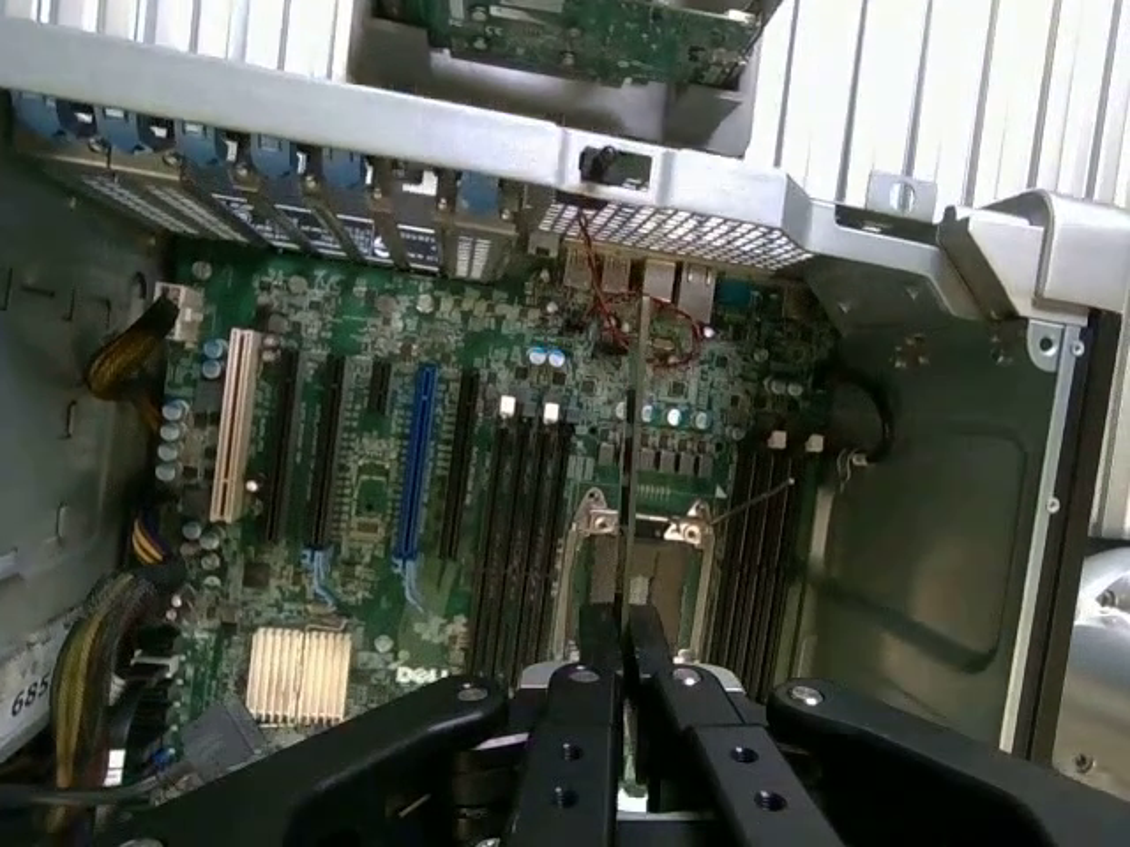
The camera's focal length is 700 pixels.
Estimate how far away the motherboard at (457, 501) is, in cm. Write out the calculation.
True span ≈ 31.5 cm
Opposite edges: (161, 488), (793, 516)
Apparent span = √((793 − 161)² + (516 − 488)²) = 633 px
Depth = focal length × true span / apparent span = 700 × 31.5 / 633 = 34.8 cm
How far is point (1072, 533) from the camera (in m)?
0.225
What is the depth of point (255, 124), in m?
0.176
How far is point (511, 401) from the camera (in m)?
0.327
